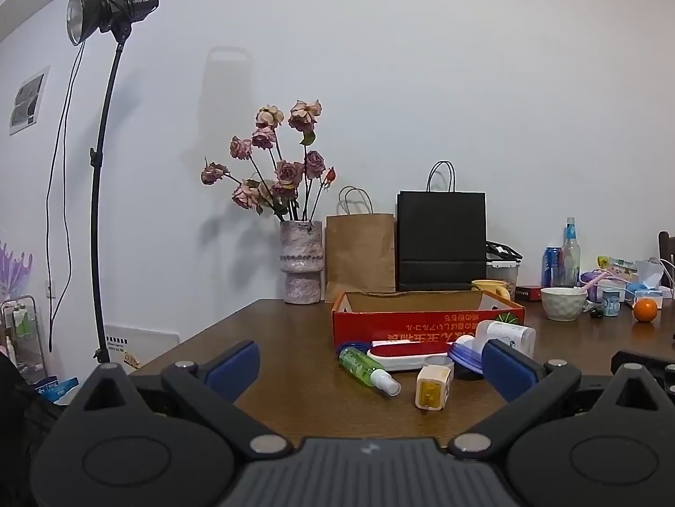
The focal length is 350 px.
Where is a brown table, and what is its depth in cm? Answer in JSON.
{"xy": [290, 333], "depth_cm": 68.1}
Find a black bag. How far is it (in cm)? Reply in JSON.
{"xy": [441, 239], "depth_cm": 98.0}
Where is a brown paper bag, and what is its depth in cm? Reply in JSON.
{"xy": [360, 251], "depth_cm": 103.2}
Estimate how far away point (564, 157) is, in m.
1.064
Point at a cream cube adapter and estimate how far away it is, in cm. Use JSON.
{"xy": [432, 387], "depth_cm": 36.0}
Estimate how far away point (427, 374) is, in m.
0.375
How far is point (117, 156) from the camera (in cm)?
109.0
